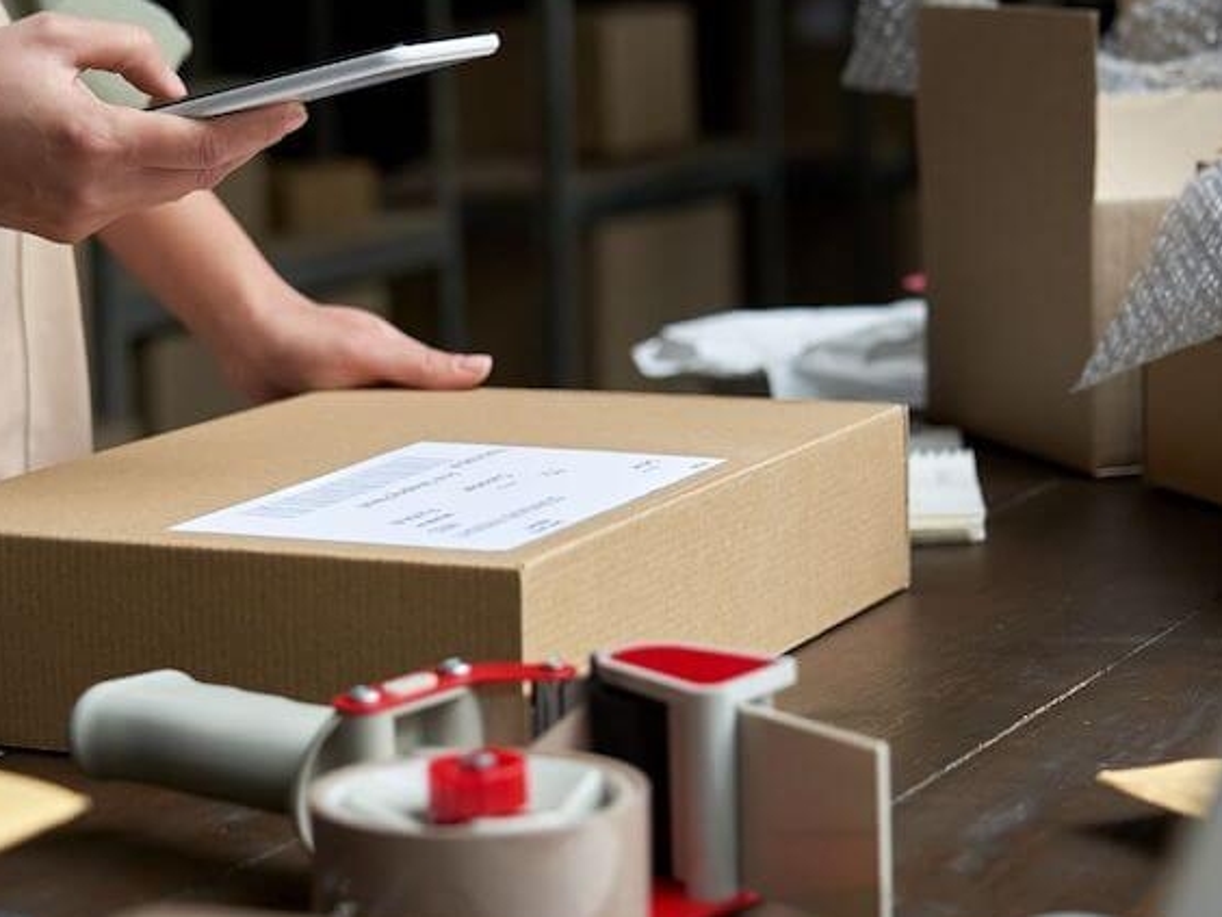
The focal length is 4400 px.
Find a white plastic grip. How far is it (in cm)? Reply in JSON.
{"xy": [198, 738], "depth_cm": 152.9}
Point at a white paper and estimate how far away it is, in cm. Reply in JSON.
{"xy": [456, 495], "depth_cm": 173.2}
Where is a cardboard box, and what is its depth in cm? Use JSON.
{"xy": [373, 608], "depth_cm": 163.0}
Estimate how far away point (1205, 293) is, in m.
2.070
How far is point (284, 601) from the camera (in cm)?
164.4
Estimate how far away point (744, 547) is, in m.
1.758
